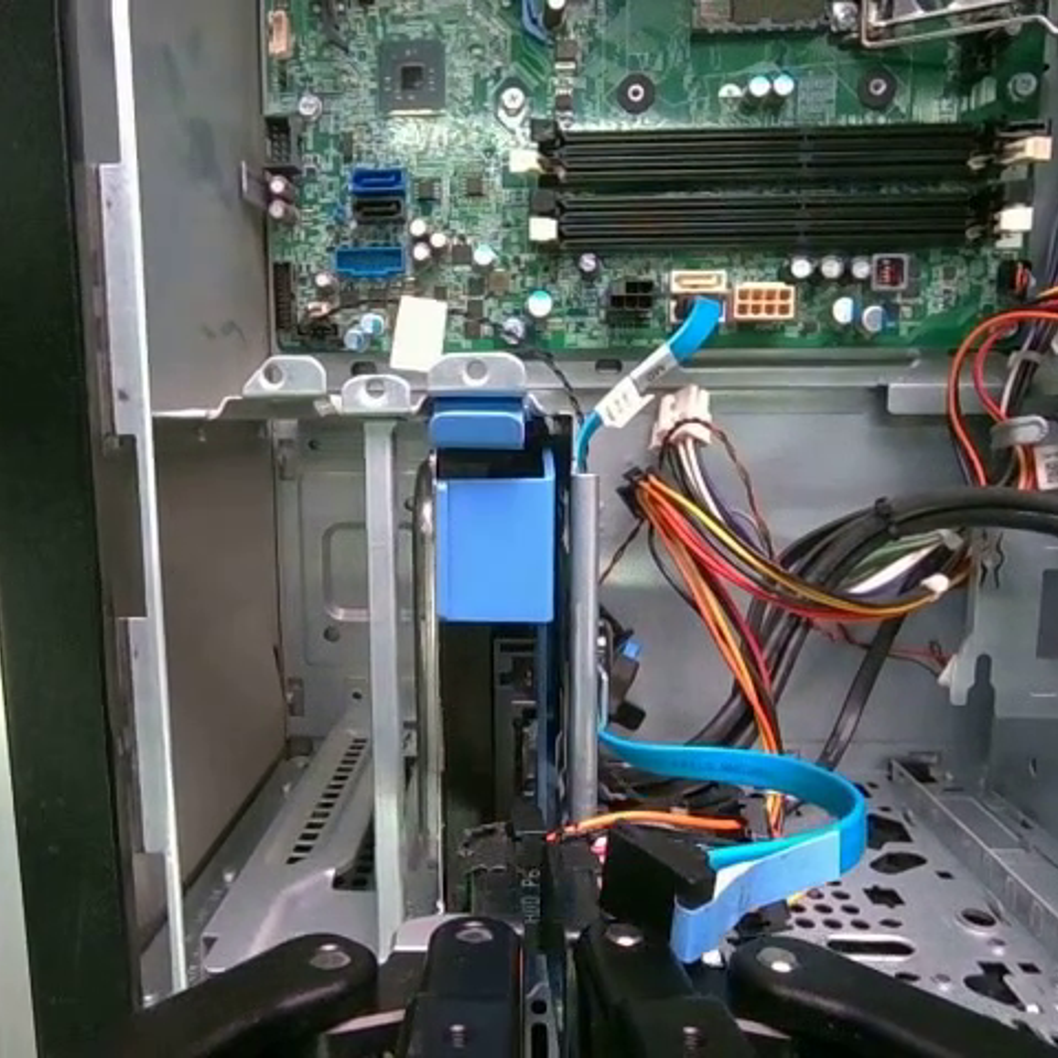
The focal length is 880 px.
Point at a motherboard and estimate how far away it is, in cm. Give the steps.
Location: (563, 170)
Edge pixels: (265, 179), (1030, 179)
Size in the image = 1030 - 265 = 765 px
Real size: about 24.2 cm
Depth = focal length * real size / size in the image = 880 * 24.2 / 765 = 27.8 cm
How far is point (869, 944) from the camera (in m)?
0.216
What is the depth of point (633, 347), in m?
0.295
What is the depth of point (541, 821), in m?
0.162
